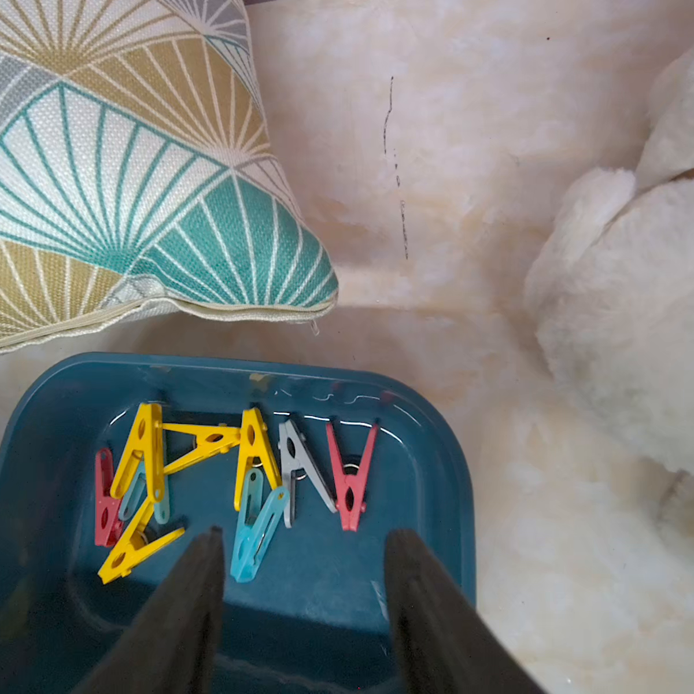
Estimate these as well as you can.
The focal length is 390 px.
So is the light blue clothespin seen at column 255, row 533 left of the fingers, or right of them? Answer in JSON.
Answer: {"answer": "left"}
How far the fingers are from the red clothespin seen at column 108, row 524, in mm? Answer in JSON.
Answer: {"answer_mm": 205}
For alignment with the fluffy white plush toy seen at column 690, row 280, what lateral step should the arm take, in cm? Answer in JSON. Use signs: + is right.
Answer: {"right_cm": 13.6}
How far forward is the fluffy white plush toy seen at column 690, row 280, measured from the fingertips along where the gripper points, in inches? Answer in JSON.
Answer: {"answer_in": 2.7}
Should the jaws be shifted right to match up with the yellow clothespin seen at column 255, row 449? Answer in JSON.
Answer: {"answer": false}
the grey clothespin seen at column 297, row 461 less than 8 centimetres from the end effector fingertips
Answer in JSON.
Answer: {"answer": false}
